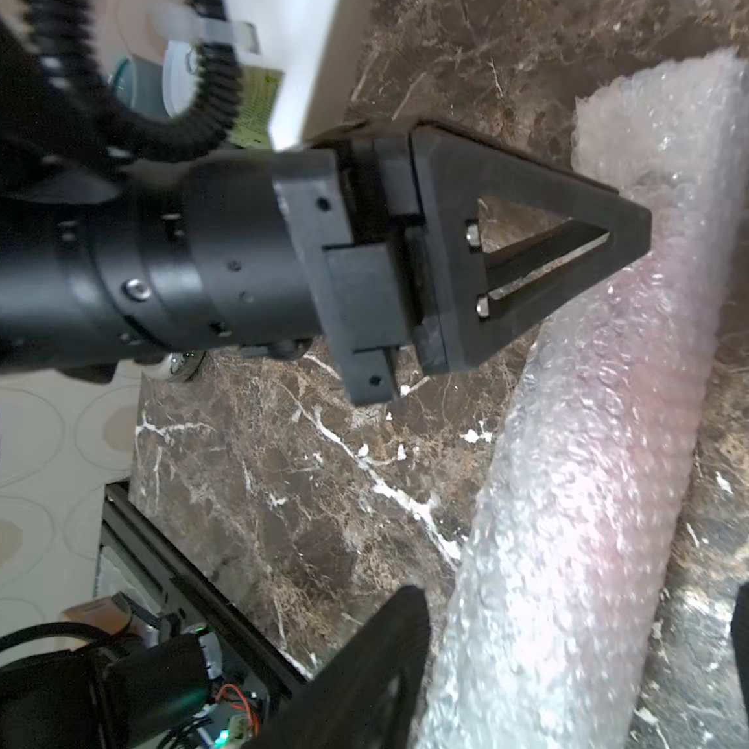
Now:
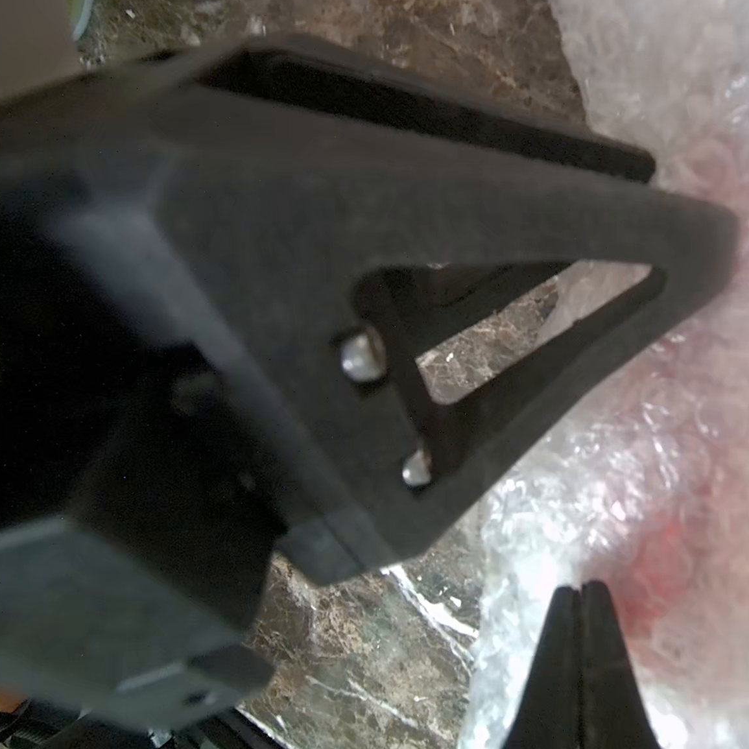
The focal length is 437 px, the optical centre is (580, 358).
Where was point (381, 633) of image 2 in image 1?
[407, 569]
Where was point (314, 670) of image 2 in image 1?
[350, 608]
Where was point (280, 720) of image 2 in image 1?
[313, 657]
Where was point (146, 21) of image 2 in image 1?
hidden
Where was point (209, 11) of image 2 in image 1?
hidden
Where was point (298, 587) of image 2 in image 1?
[350, 535]
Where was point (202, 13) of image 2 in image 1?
hidden
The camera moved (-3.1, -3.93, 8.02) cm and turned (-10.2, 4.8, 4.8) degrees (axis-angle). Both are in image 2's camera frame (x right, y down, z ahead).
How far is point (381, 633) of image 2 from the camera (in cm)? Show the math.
Same point in image 1: (407, 569)
Lens distortion: small, but non-square pixels can throw off triangulation
Estimated depth ≈ 21.6 cm
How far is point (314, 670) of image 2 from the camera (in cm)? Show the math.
Same point in image 1: (350, 608)
Lens distortion: small, but non-square pixels can throw off triangulation
Estimated depth ≈ 24.5 cm
